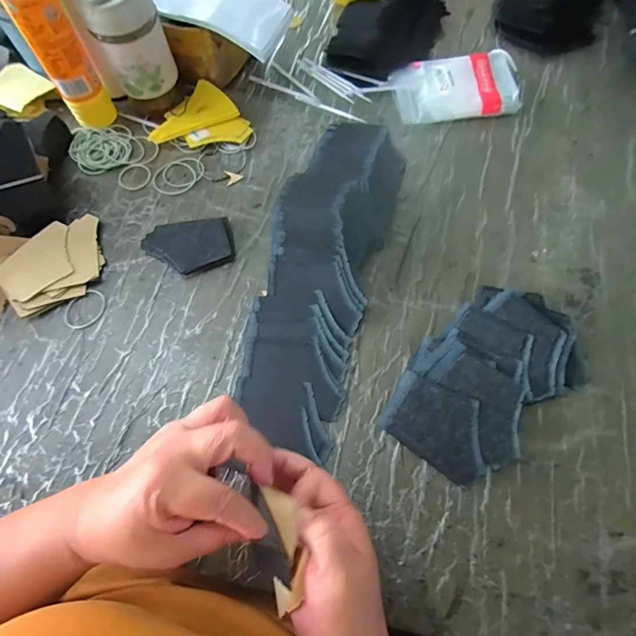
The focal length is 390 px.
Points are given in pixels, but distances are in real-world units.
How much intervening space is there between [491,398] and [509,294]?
0.117 metres

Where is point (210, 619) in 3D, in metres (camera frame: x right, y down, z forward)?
(-0.086, 0.241, 0.314)

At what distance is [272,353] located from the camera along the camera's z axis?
41.4cm

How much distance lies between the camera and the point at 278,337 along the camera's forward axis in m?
0.421

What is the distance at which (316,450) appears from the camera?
379 mm

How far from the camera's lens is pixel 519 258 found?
464 millimetres

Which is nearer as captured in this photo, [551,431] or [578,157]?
[551,431]

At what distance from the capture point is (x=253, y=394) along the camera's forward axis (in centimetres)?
39.8

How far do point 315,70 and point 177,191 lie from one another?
28.9cm

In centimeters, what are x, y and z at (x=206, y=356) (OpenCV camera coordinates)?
(-12.1, 4.2, 42.4)

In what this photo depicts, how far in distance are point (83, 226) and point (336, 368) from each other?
35.0 centimetres

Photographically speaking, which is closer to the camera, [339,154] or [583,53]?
[339,154]

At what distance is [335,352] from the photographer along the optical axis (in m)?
0.417

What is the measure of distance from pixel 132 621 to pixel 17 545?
9.7 cm

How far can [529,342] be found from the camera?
0.402 meters

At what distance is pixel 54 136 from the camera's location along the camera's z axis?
1.677ft

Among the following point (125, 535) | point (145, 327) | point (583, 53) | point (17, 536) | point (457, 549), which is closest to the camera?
point (125, 535)

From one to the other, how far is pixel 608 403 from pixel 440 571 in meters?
0.236

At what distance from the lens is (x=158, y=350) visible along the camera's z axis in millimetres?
426

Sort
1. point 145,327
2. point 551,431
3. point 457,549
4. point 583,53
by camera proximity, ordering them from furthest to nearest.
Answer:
point 583,53, point 145,327, point 551,431, point 457,549

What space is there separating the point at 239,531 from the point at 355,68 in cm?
61.3

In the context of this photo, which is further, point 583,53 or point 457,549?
point 583,53

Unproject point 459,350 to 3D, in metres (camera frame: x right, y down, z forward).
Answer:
(0.145, 0.033, 0.400)
